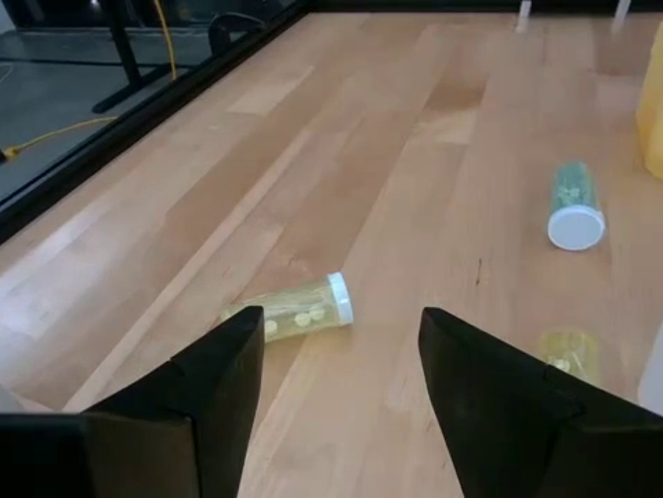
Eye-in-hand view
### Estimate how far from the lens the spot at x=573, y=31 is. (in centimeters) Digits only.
55.7

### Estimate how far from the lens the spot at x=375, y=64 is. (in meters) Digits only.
0.526

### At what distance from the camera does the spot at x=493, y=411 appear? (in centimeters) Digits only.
7.3

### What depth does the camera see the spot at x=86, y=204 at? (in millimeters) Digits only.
345

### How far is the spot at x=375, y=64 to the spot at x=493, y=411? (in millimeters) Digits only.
513

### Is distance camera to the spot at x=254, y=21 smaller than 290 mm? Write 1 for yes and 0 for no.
0

